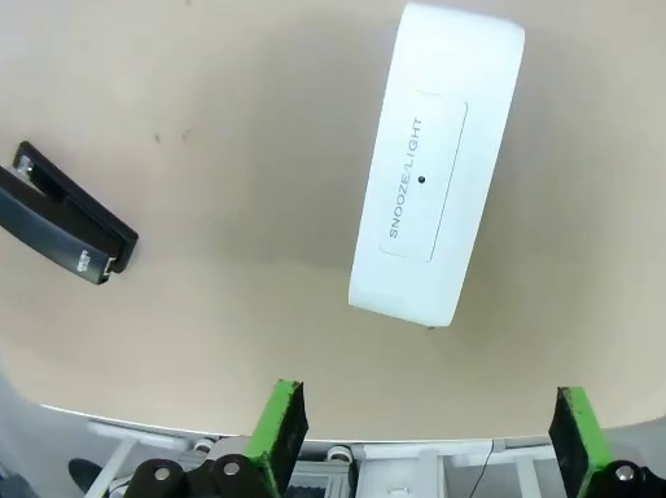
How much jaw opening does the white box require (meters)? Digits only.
0.047
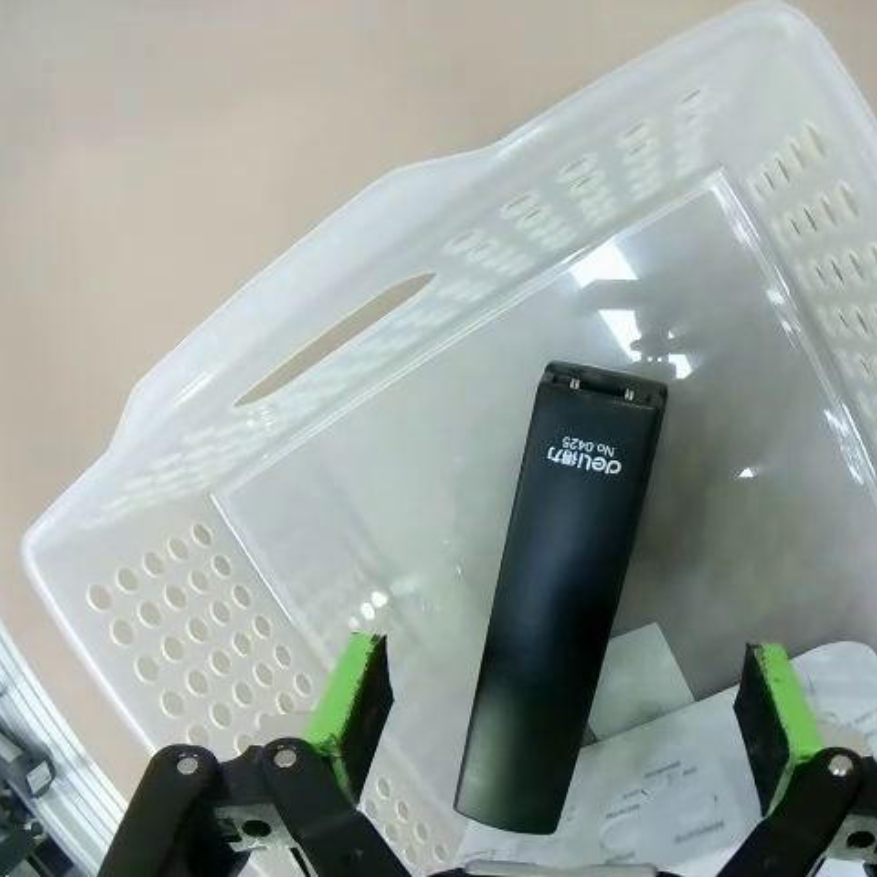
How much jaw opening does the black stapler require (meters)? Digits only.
0.030
